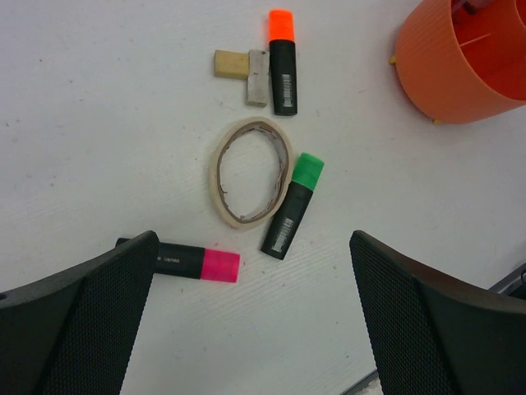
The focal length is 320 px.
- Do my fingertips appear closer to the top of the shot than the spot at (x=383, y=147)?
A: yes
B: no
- B
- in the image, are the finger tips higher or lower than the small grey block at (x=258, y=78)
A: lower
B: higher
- A
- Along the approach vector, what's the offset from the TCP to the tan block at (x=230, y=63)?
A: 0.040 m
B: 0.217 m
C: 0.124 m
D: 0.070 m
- B
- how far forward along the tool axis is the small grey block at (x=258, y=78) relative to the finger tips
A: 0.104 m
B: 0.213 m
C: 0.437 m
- B
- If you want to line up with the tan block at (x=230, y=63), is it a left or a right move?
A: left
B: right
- A
